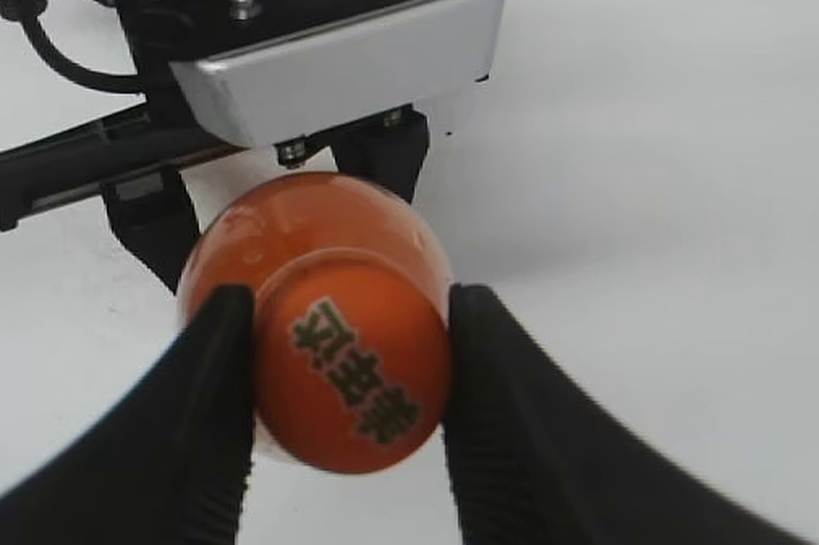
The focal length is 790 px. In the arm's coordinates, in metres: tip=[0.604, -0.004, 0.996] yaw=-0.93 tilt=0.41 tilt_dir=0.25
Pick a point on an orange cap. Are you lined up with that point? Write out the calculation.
Orange cap: at (355, 367)
Where the gripper would land: (353, 349)
Offset right in the picture ≈ -0.002 m
Offset up in the picture ≈ 0.000 m
Picture right, in the arm's axes = (cos(yaw), sin(yaw)) = (cos(-0.93), sin(-0.93)) = (0.598, -0.802)
Picture up, in the arm's axes = (-sin(yaw), cos(yaw)) = (0.802, 0.598)
Move = offset right · picture right + offset up · picture up = -0.002 · (0.598, -0.802) + 0.000 · (0.802, 0.598) = (-0.001, 0.002) m
Target = tip + move = (0.604, -0.004) + (-0.001, 0.002) = (0.603, -0.002) m
Distance to move = √((-0.001)² + 0.002²) = 0.002 m
Lined up (within 0.02 m)? 0.002 < 0.02, so yes
